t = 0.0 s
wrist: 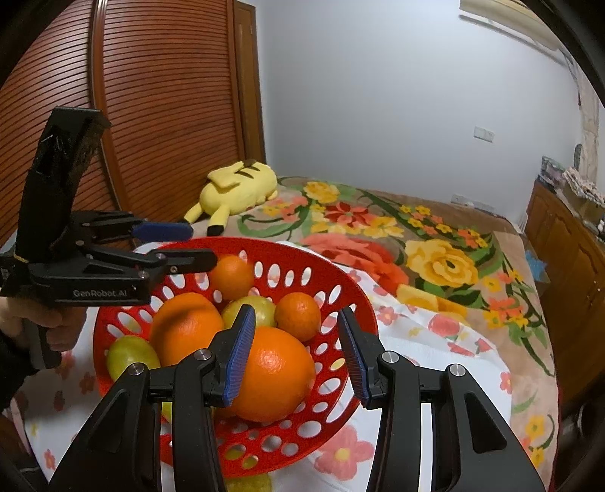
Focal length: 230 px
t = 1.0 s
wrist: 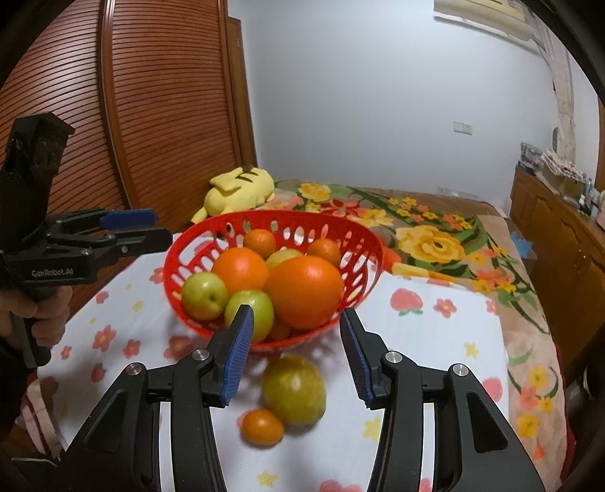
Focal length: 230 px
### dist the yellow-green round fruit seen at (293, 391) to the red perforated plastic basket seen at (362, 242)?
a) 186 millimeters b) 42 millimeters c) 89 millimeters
a)

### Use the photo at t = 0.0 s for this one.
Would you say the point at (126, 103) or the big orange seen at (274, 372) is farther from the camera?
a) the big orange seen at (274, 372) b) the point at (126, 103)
b)

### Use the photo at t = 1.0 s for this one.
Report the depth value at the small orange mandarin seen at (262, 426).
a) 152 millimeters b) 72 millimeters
a)

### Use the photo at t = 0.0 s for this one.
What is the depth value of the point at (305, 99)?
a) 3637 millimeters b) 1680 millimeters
b)

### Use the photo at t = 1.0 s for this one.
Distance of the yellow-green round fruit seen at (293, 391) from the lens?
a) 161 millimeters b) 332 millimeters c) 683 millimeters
a)

